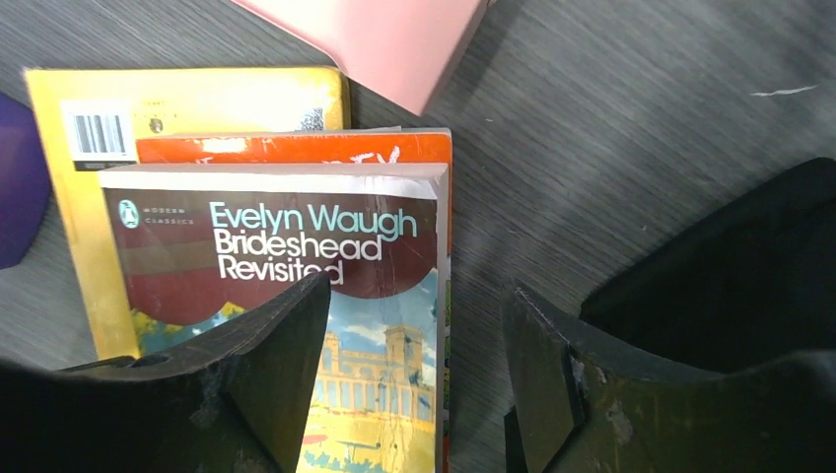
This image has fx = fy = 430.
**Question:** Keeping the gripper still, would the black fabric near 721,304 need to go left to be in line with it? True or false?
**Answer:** true

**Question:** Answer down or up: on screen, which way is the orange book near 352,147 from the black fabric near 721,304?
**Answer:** up

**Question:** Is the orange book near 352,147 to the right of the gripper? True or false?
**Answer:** false

